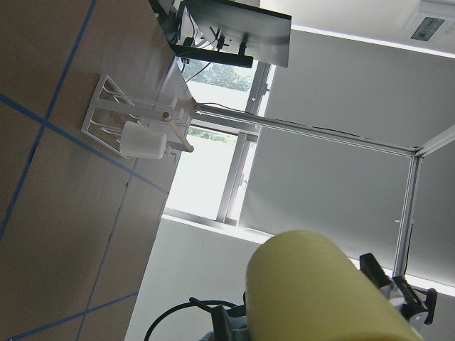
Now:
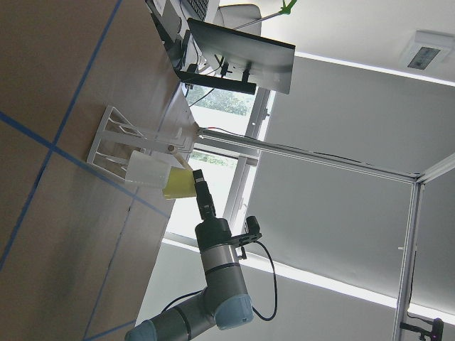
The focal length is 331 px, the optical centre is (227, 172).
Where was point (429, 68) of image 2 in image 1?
[432, 40]
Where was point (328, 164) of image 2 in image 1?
[327, 139]
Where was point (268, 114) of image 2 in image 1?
[268, 89]
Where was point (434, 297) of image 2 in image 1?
[431, 269]
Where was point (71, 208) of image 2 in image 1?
[67, 183]
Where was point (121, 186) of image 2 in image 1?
[117, 162]
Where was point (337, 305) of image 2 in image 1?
hidden
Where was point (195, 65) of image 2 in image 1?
[192, 38]
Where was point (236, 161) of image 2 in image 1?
[236, 138]
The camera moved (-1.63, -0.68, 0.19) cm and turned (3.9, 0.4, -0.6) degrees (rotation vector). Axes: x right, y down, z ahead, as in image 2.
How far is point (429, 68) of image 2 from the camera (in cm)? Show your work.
Same point in image 1: (432, 40)
Lens distortion: small
Without the rotation = (432, 40) rotated by (-3.9, -0.4, 0.6) degrees = (425, 68)
Parallax in x = 425 - 429 = -4 px, too small to triangulate
Depth ≈ 243.6 cm
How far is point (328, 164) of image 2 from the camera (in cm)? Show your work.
Same point in image 1: (327, 139)
Lens distortion: small
Without the rotation = (327, 139) rotated by (-3.9, -0.4, 0.6) degrees = (324, 163)
Parallax in x = 324 - 328 = -4 px, too small to triangulate
Depth ≈ 133.3 cm
